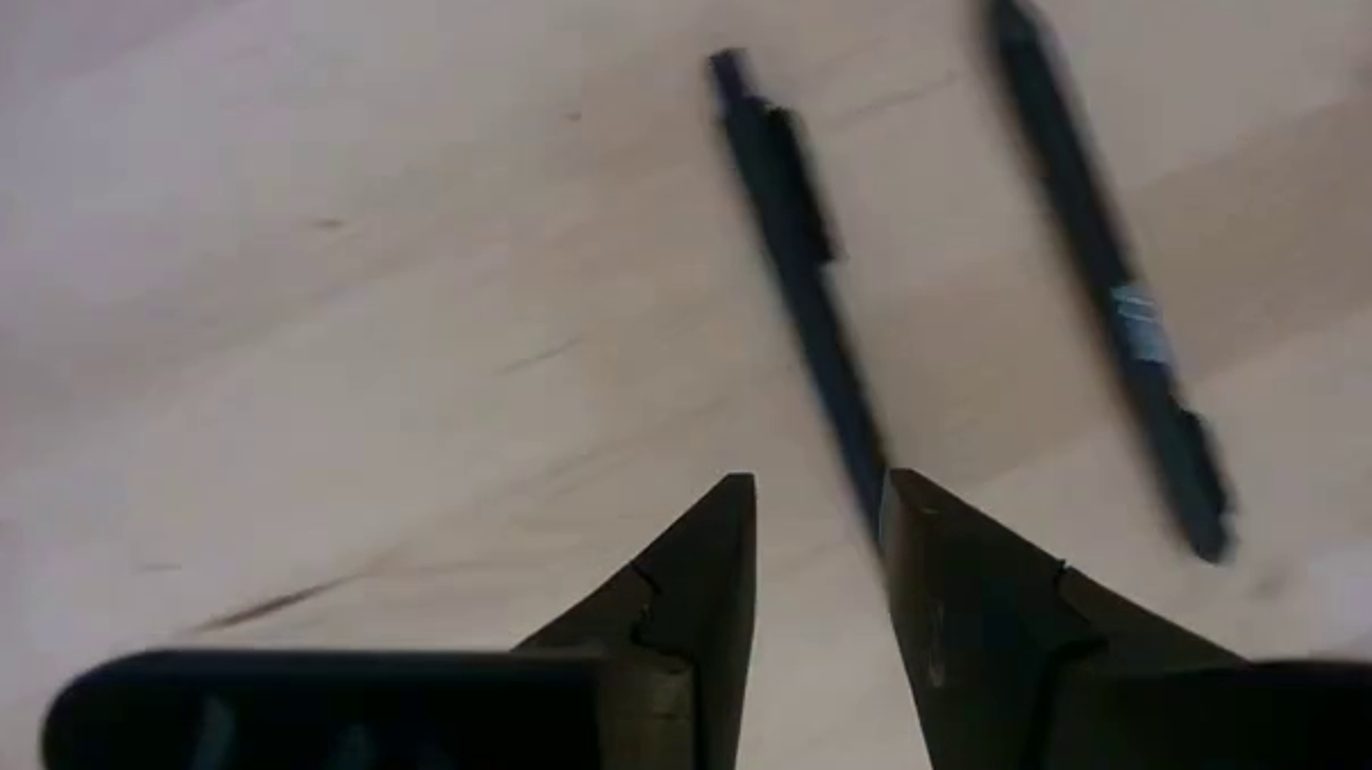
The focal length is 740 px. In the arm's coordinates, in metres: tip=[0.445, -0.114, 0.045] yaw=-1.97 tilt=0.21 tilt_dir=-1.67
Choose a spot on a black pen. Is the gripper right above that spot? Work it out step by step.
Black pen: pixel (1173, 432)
Where the gripper would land: (737, 403)
Error right in the image ≈ 0.094 m
Error up in the image ≈ -0.008 m
Image right, in the arm's axes = (cos(yaw), sin(yaw)) = (cos(-1.97), sin(-1.97)) = (-0.389, -0.921)
Image up, in the arm's axes = (-sin(yaw), cos(yaw)) = (0.921, -0.389)
Move = error right * image right + error up * image up = 0.094 * (-0.389, -0.921) + (-0.008) * (0.921, -0.389) = (-0.044, -0.083) m
Goal = tip + move = (0.445, -0.114) + (-0.044, -0.083) = (0.401, -0.197) m
Length of the move = sqrt((-0.044)^2 + (-0.083)^2) = 0.094 m
Lined up (within 0.02 m)? 0.094 >= 0.02, so no
